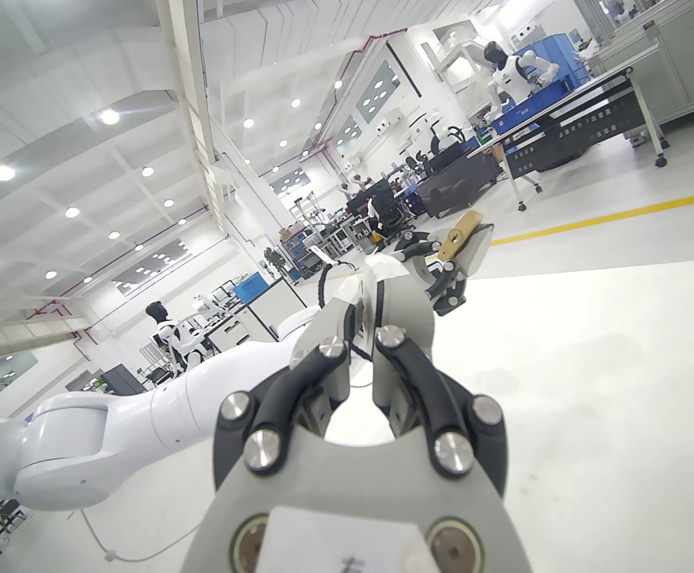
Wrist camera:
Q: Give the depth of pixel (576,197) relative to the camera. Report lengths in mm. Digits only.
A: 1999
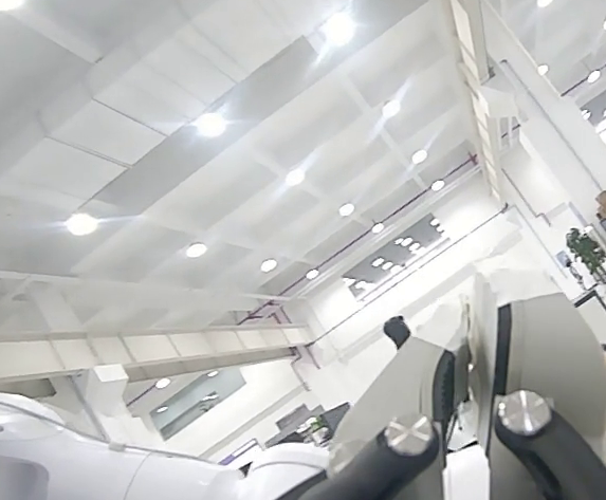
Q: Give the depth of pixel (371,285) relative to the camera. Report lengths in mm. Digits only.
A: 6256
